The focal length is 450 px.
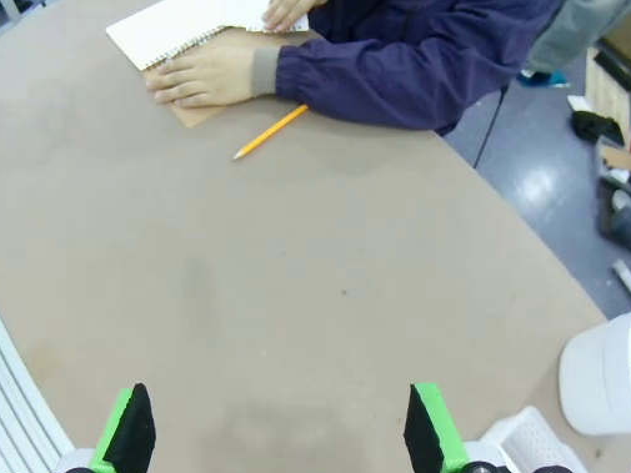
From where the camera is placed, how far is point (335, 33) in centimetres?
72.8

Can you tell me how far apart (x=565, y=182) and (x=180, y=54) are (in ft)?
5.52

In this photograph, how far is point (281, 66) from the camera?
0.56 meters

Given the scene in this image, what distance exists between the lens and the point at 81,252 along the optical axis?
493 mm

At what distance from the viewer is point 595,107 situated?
1961mm

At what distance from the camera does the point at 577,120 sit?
183.1 centimetres

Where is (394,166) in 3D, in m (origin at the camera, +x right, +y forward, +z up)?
(0.102, 0.579, 0.091)

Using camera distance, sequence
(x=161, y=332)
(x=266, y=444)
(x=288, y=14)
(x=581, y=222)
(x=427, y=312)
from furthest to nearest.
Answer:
(x=581, y=222) > (x=288, y=14) > (x=427, y=312) > (x=161, y=332) > (x=266, y=444)

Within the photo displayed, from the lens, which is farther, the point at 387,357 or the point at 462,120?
the point at 462,120

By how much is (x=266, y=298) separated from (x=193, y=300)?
0.08 m

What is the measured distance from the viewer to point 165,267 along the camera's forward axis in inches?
19.49

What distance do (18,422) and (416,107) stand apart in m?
0.71

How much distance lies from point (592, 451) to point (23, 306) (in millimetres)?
724

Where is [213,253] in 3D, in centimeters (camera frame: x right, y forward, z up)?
(-11.6, 50.7, -1.9)

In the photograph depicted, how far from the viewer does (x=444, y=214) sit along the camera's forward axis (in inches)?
21.94

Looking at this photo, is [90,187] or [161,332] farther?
[90,187]

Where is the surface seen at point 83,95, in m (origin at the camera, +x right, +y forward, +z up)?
(-0.339, 0.589, 0.215)

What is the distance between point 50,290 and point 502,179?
165.1 cm

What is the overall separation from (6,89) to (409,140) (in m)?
0.63

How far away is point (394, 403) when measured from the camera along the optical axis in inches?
18.02

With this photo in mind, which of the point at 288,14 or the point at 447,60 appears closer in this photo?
the point at 447,60

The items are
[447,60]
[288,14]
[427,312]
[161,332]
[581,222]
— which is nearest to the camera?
[161,332]

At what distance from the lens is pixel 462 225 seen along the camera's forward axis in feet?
1.82
